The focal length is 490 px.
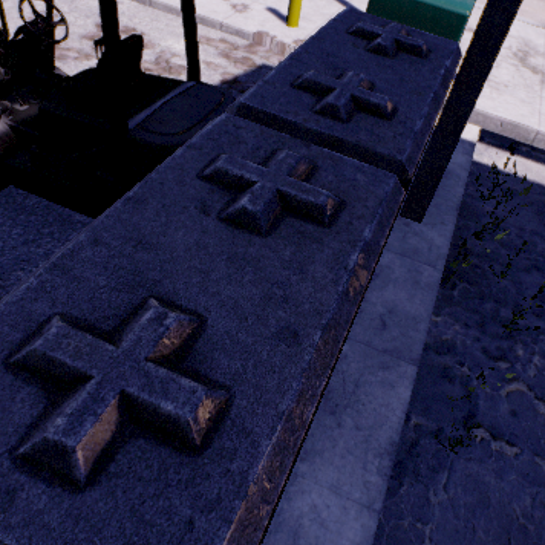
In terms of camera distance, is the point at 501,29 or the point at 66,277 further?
the point at 501,29

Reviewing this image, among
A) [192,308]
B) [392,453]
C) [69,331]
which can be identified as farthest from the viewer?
[392,453]

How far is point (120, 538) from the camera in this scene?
3.46 ft

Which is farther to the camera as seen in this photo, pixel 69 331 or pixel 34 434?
pixel 69 331

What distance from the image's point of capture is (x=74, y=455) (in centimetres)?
113

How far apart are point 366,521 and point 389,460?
1.51 feet

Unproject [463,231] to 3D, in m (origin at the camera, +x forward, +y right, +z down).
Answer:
(5.93, 2.37, -0.50)

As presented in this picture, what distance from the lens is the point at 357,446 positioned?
3371 mm

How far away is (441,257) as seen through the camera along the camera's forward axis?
4907 millimetres

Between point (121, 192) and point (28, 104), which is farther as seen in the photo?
point (28, 104)

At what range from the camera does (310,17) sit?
8464mm

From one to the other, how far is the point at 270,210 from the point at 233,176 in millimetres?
230

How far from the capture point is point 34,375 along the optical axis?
1297 millimetres

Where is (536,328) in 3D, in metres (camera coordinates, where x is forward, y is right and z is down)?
(4.64, 2.60, 0.55)

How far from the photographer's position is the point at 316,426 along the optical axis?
344 centimetres

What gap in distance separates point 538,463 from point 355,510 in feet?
6.72

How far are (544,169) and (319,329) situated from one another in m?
6.95

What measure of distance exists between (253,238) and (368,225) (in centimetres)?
47

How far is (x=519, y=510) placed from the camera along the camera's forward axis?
3.80 meters

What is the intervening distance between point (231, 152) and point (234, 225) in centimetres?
48

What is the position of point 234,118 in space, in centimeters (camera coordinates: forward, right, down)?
(234, -17, -72)

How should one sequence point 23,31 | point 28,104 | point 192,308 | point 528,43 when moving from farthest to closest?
1. point 528,43
2. point 28,104
3. point 23,31
4. point 192,308

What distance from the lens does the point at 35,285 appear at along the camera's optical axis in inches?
59.2
